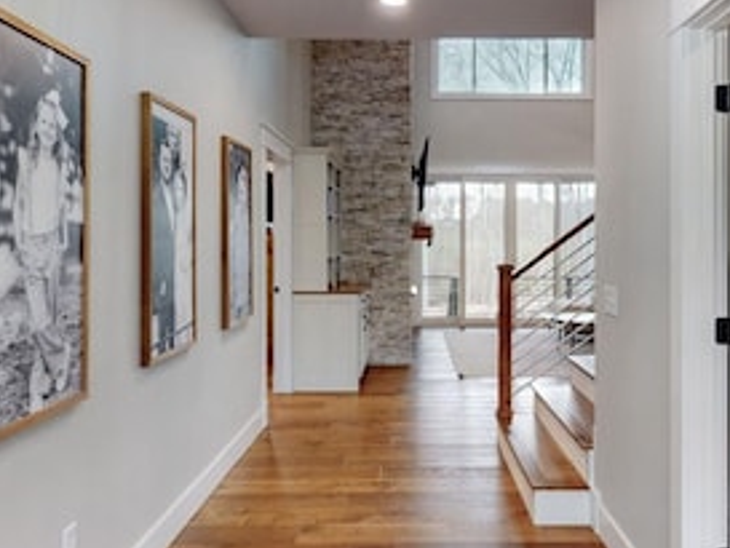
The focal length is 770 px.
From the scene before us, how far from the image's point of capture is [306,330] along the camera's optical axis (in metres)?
6.56

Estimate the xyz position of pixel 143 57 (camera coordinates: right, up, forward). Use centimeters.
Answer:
(-83, 83, 297)

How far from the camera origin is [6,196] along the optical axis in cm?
197

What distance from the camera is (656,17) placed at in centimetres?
249

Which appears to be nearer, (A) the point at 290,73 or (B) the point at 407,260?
(A) the point at 290,73

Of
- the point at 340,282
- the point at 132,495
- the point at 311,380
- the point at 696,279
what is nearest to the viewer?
the point at 696,279

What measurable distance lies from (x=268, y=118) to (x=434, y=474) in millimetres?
2737

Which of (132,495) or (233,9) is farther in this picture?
(233,9)

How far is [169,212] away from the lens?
3221mm

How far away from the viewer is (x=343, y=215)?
829 centimetres

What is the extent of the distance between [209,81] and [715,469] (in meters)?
2.93

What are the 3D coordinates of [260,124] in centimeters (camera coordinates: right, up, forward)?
(-68, 101, 522)

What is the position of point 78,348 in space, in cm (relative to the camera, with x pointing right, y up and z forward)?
(-84, -22, 237)

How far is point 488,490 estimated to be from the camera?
3.99m

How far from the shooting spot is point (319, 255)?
676 cm

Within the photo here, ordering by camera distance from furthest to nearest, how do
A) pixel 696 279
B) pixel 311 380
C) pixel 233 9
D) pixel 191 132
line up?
pixel 311 380 > pixel 233 9 > pixel 191 132 > pixel 696 279

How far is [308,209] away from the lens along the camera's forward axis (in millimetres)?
6666

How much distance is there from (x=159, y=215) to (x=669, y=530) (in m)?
2.17

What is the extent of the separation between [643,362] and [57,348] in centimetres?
191

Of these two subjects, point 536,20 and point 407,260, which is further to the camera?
point 407,260

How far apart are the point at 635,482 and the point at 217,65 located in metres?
2.86

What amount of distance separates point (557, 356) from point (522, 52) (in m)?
5.07

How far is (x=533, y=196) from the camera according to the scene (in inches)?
401
